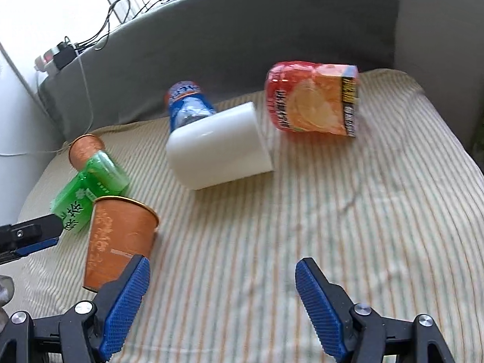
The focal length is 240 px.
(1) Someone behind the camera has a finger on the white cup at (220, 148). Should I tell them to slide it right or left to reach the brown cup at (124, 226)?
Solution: Left
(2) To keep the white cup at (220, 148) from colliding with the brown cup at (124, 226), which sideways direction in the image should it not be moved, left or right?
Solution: Left
